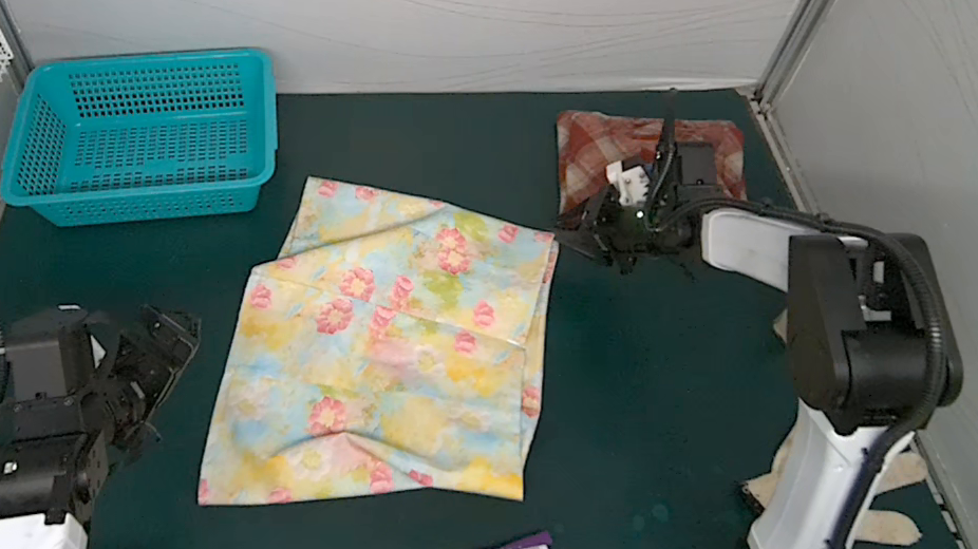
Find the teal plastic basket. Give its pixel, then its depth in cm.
(184, 135), 118.8 cm
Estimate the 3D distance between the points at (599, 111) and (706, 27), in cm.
20.7
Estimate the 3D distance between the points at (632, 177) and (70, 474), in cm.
72.2
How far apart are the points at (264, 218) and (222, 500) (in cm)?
39.0
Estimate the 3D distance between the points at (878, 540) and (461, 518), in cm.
43.9
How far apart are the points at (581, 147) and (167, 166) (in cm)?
60.8
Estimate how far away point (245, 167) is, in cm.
114.8
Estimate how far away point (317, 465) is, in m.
0.84
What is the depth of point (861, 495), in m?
0.59
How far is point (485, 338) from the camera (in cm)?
96.2
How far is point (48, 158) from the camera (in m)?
1.11
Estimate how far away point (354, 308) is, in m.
0.97
